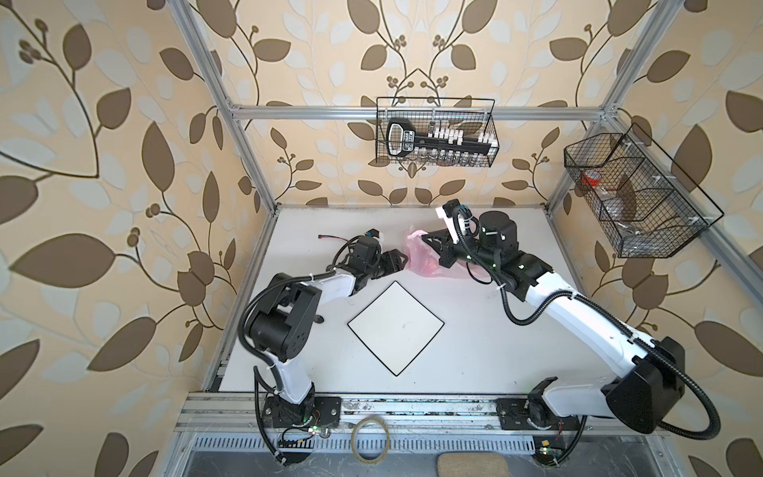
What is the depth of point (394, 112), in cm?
91.9
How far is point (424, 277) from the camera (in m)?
1.00
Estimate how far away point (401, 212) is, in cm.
124.2
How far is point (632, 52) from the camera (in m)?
0.81
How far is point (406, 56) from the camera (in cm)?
82.6
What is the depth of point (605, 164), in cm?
91.0
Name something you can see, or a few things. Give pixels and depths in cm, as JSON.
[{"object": "black wire side basket", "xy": [647, 206], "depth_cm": 74.3}, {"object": "black wire back basket", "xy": [415, 132], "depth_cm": 84.0}]
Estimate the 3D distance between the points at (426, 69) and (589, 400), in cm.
89.1
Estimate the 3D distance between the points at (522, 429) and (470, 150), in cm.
75.5
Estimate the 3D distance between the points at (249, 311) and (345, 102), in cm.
72.7
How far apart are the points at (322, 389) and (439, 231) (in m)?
0.54
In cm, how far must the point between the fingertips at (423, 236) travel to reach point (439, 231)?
5.3
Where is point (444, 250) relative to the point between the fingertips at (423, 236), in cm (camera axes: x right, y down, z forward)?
3.8, 3.0, -9.6
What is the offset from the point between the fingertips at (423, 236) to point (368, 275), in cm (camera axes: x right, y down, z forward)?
-13.9, 10.1, 2.4
